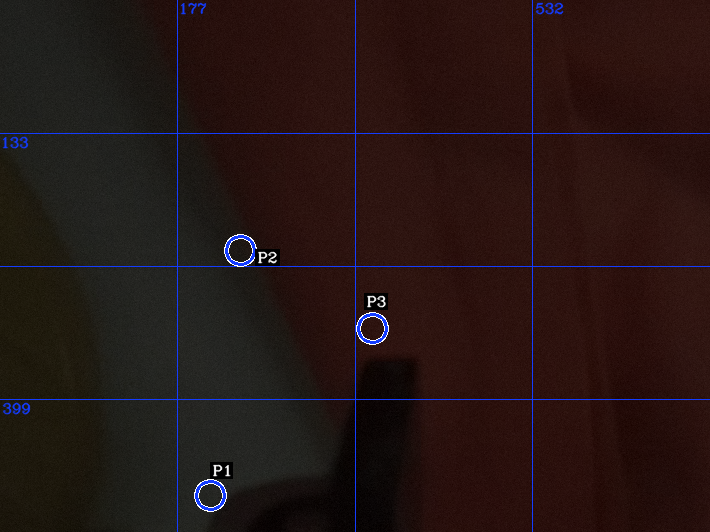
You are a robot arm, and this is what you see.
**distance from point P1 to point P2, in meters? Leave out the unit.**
0.049

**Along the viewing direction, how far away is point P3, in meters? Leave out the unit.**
0.217

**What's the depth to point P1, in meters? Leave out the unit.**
0.243

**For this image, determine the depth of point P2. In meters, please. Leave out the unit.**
0.229

